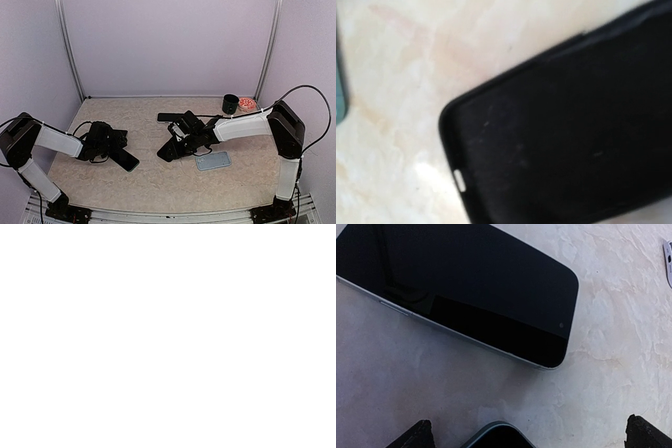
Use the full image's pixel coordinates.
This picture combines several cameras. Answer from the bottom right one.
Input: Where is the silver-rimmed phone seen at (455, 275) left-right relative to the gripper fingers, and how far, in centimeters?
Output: left by 3.8
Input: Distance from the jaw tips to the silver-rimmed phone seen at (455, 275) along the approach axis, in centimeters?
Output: 5.0
